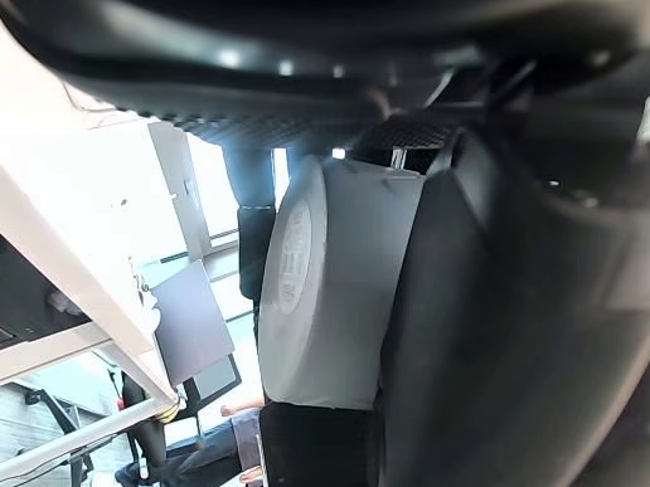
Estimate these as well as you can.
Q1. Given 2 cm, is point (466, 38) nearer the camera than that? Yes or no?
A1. no

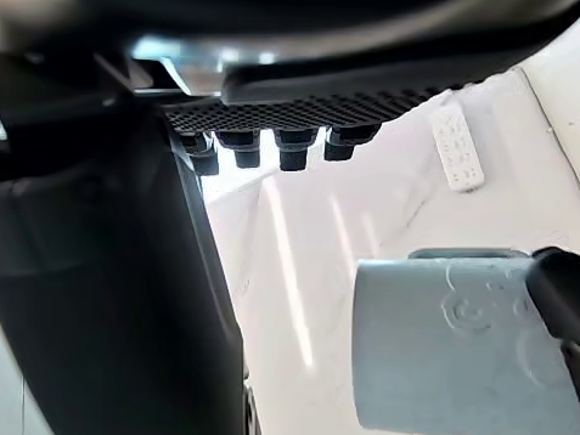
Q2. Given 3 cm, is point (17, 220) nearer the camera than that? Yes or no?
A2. no

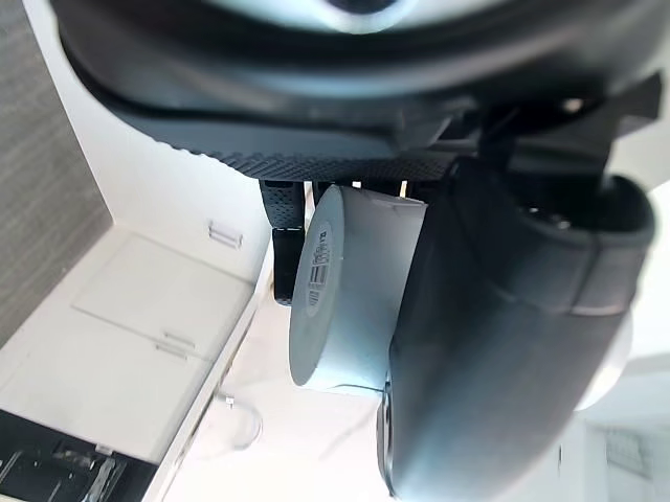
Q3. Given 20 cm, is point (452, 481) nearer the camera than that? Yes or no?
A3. yes

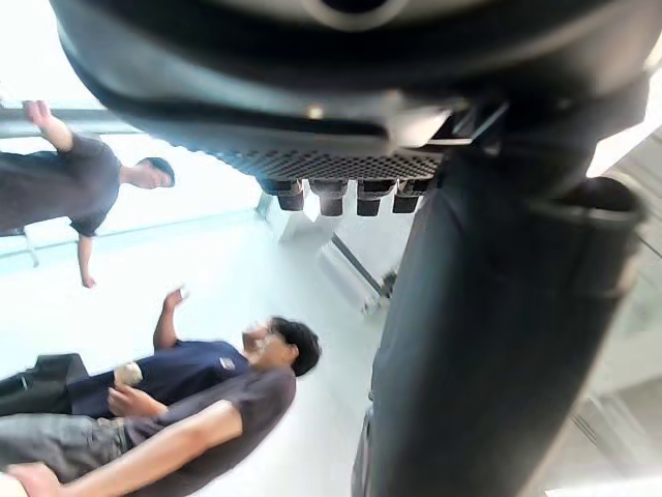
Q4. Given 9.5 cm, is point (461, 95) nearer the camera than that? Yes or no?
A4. yes

